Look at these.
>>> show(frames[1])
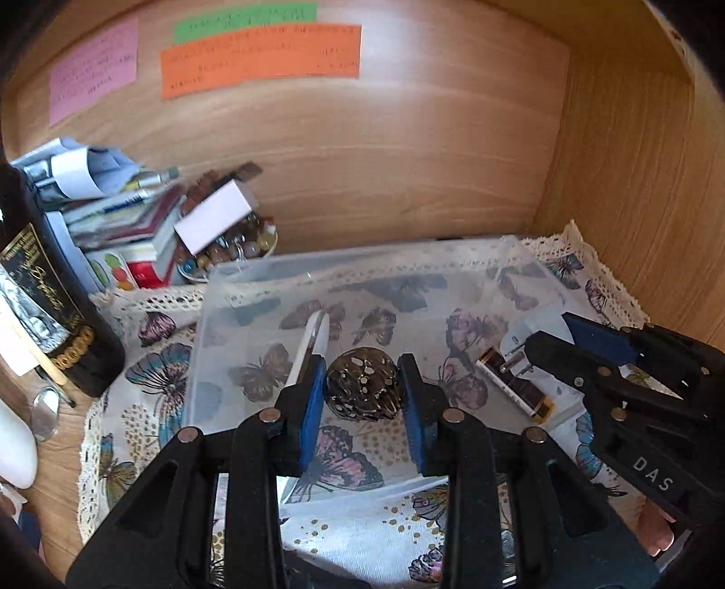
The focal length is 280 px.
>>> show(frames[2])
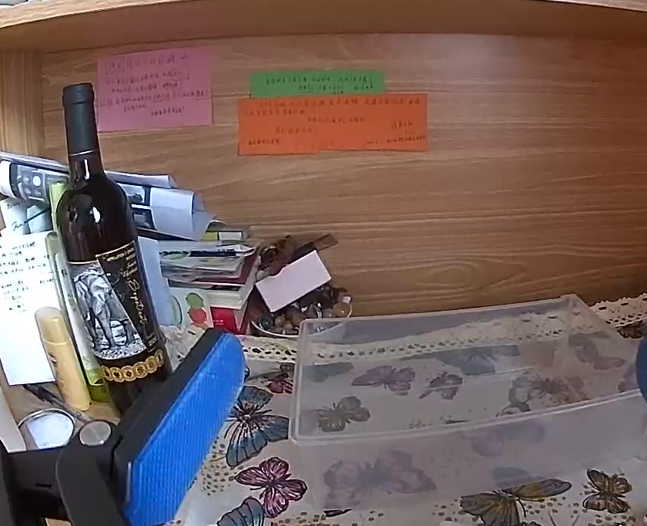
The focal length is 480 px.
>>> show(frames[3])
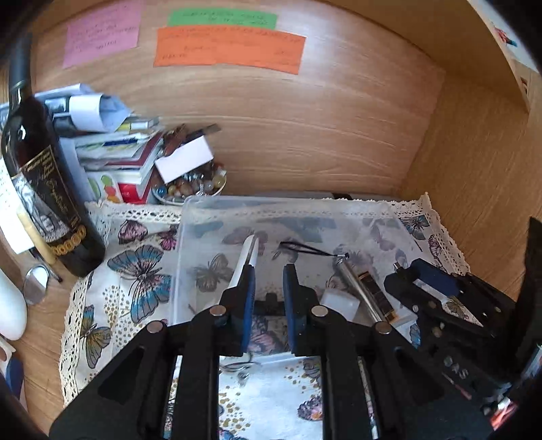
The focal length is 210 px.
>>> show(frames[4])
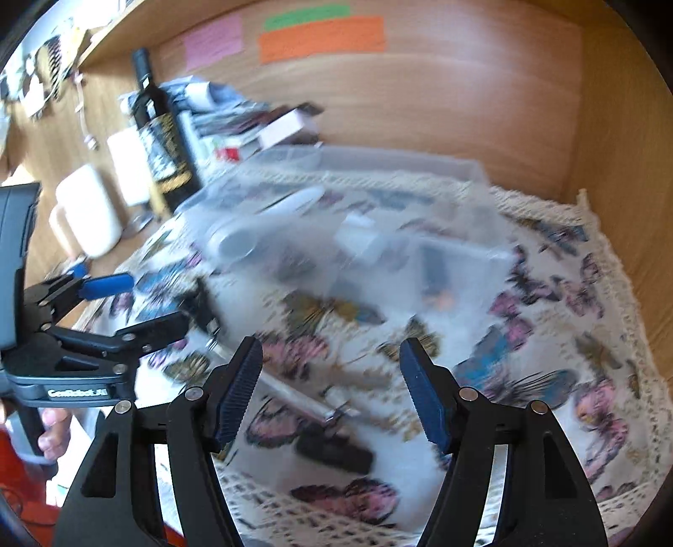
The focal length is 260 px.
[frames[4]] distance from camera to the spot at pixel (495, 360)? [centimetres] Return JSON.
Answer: {"answer_cm": 14.9}
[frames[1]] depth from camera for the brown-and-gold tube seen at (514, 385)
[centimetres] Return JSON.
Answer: {"answer_cm": 18.3}
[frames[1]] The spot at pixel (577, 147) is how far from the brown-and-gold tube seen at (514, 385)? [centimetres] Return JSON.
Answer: {"answer_cm": 35.6}
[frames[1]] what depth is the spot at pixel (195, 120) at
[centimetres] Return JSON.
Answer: {"answer_cm": 20.6}
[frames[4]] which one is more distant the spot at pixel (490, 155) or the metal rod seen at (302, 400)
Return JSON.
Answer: {"answer": "spot at pixel (490, 155)"}
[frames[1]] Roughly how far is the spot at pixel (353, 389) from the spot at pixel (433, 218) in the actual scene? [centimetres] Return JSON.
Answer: {"answer_cm": 31.3}
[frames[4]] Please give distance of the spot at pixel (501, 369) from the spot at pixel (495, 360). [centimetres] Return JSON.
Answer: {"answer_cm": 0.8}
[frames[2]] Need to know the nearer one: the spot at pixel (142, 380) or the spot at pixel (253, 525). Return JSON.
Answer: {"answer": "spot at pixel (253, 525)"}
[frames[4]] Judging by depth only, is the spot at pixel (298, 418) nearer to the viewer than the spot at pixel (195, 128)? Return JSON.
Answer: {"answer": true}
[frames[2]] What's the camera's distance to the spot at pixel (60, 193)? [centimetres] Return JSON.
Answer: {"answer_cm": 36.9}
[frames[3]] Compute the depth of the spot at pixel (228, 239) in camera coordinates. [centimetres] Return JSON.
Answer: {"answer_cm": 26.2}
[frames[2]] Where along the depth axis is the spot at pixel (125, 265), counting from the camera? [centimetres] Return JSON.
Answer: {"answer_cm": 36.1}
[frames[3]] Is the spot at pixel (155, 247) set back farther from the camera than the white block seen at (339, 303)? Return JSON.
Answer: {"answer": true}
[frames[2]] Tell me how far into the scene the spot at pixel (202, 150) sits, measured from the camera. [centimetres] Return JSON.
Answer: {"answer_cm": 50.7}
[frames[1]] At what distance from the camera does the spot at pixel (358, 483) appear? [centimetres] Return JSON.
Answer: {"answer_cm": 14.1}
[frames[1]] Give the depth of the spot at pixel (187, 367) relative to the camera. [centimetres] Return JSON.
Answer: {"answer_cm": 18.5}
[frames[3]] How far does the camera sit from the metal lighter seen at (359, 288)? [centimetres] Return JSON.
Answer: {"answer_cm": 22.3}
